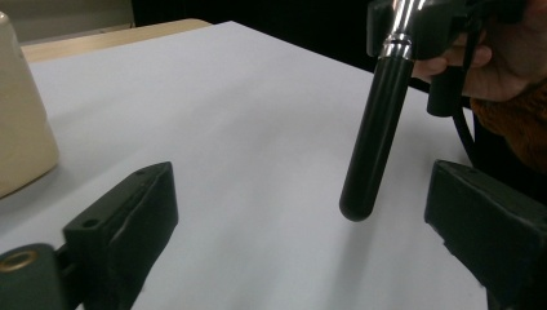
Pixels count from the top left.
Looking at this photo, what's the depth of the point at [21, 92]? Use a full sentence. The distance between the lens and the point at [21, 92] is 16.6 cm.
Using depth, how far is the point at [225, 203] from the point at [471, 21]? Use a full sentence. The actual distance between the point at [225, 203] and the point at [471, 21] is close to 19.1 cm.
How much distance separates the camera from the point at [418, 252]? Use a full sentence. The point at [418, 252] has a depth from the camera of 22.1 cm.
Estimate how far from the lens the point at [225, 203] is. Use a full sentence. The point at [225, 203] has a depth from the camera of 22.1 cm.
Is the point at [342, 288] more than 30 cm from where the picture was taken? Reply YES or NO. NO
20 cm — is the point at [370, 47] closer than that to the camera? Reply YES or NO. YES
